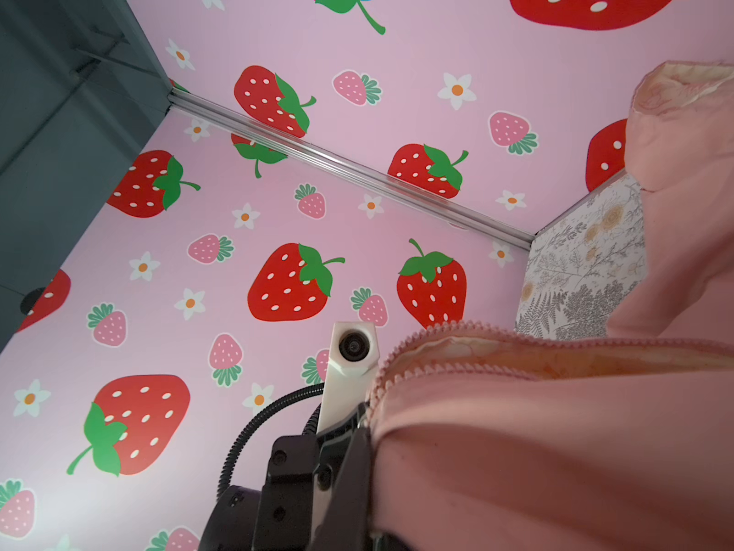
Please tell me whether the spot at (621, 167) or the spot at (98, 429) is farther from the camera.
The spot at (98, 429)
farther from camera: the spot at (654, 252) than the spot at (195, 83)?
No
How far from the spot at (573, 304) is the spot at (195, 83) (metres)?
Roughly 0.936m
